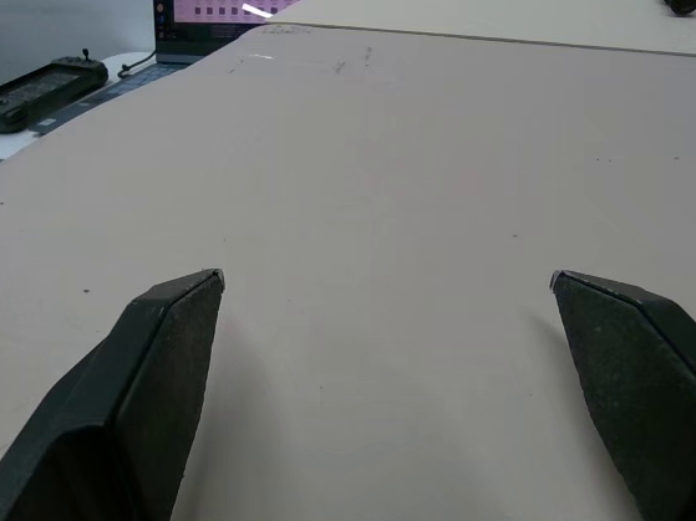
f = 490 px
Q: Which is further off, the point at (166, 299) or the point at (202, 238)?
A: Of the point at (166, 299) and the point at (202, 238), the one with the larger depth is the point at (202, 238).
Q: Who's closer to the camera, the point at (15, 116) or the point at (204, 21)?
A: Weighing the point at (15, 116) against the point at (204, 21) for camera distance, the nearer is the point at (15, 116).
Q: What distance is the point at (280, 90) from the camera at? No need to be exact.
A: As far as I can tell, the point at (280, 90) is 25 cm from the camera.
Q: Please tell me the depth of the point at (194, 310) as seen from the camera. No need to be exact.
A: Seen from the camera, the point at (194, 310) lies at a depth of 9 cm.
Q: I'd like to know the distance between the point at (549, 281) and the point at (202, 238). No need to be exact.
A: The Euclidean distance from the point at (549, 281) to the point at (202, 238) measures 10 cm.
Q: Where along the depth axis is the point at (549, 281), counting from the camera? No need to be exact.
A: In this image, the depth of the point at (549, 281) is roughly 13 cm.
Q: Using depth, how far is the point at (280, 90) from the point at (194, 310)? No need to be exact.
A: The distance of the point at (280, 90) from the point at (194, 310) is about 19 cm.
